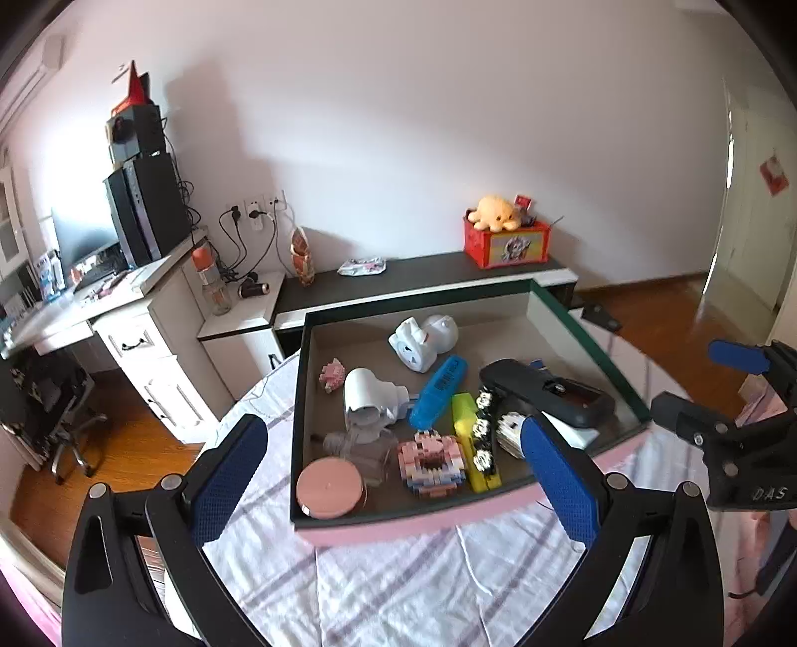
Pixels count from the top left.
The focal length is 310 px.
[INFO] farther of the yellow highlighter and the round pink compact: yellow highlighter
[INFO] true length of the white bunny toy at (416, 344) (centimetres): 6.7
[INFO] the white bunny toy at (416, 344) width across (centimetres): 4.7
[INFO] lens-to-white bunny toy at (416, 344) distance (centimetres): 29.8
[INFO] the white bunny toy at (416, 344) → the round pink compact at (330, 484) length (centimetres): 16.1
